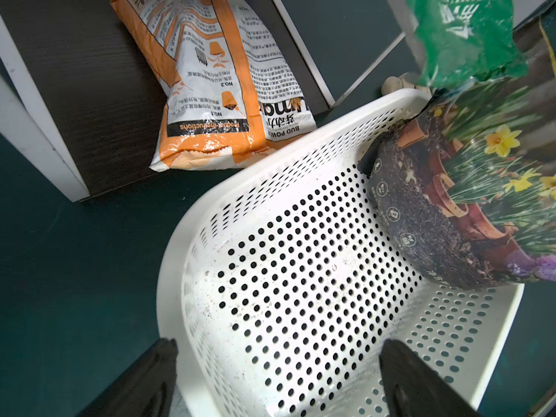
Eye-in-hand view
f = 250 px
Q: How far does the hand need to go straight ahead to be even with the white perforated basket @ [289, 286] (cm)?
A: 12.5
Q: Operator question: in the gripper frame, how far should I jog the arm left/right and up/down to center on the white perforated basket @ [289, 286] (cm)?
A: 1.0 to the right / 8.1 down
